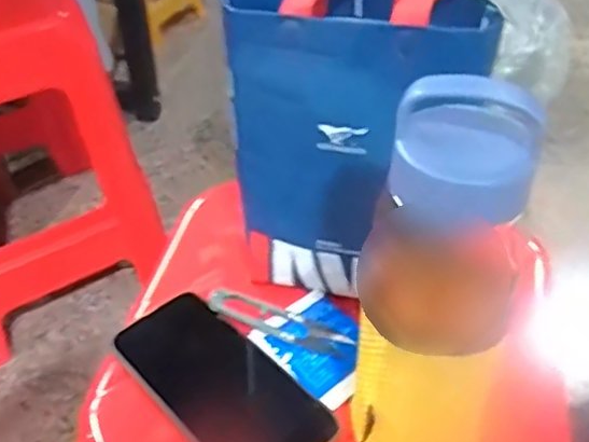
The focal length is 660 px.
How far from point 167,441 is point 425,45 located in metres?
0.282

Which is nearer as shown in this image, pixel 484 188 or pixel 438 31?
pixel 484 188

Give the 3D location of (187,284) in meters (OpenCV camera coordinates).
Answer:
(-0.083, 0.049, 0.513)

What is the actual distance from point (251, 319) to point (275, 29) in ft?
0.666

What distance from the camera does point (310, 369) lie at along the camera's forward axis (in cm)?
44.8

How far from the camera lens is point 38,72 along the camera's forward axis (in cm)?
87.8

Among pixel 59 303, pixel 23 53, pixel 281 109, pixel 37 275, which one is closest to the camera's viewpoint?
pixel 281 109

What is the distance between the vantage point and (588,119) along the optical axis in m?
1.464

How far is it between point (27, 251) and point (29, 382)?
199 mm

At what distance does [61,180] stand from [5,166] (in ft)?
0.413

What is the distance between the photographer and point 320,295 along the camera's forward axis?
0.493 meters

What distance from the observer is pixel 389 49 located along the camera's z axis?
0.371m

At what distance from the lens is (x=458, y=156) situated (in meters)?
0.283

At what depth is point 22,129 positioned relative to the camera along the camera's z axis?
3.925 feet

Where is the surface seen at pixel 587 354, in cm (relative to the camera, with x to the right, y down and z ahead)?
(43.7, 19.8, 101.3)

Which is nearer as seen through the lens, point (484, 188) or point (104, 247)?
point (484, 188)

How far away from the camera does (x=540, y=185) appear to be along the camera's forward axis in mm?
1263

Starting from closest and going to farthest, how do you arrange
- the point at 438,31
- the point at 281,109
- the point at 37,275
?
1. the point at 438,31
2. the point at 281,109
3. the point at 37,275

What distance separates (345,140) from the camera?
40.5cm

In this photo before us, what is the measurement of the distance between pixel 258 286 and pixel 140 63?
106.0 cm

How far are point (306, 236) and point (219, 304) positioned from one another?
0.270 ft

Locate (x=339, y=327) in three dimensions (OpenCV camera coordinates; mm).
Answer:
(31, 73, 460)

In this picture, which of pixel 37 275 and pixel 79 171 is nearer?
pixel 37 275
